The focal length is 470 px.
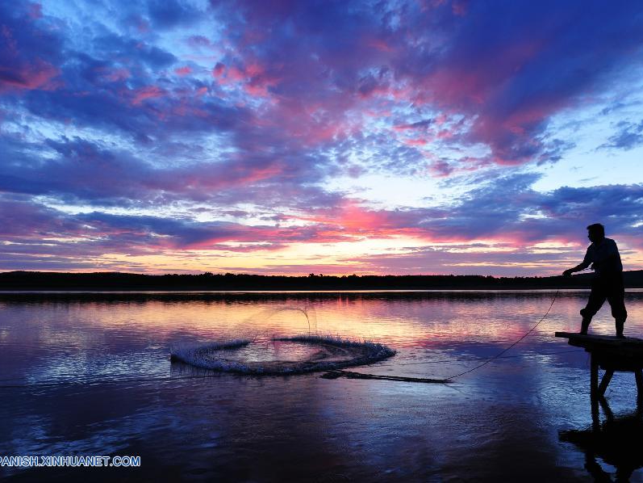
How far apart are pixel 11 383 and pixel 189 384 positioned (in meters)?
4.80

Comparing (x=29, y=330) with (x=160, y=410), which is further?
(x=29, y=330)

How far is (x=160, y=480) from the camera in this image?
670 cm

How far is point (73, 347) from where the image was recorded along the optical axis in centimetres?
1949

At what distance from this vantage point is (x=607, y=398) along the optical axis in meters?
11.0

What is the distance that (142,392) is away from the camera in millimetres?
11954

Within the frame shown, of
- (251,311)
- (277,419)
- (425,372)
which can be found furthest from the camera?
(251,311)

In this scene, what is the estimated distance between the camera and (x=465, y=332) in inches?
975

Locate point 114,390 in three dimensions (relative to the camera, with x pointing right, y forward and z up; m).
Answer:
(-5.30, 12.22, -3.84)

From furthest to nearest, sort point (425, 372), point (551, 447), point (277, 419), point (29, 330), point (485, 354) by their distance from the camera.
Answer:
point (29, 330) > point (485, 354) > point (425, 372) > point (277, 419) > point (551, 447)

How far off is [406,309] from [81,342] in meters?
27.1

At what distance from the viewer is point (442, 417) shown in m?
9.54

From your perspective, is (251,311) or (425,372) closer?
(425,372)

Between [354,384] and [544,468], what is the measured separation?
20.7 feet

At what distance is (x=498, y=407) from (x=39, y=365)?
46.7 ft

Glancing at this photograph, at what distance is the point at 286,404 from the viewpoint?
35.3 feet

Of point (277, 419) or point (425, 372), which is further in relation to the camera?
point (425, 372)

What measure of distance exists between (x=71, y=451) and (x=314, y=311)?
32.7 m

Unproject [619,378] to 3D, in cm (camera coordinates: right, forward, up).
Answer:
(864, 1329, -398)

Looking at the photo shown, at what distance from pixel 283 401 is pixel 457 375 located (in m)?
5.67

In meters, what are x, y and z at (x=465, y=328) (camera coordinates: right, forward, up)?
(8.32, 26.65, -5.02)

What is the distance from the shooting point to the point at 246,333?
2444 cm

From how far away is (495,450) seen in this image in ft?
25.2
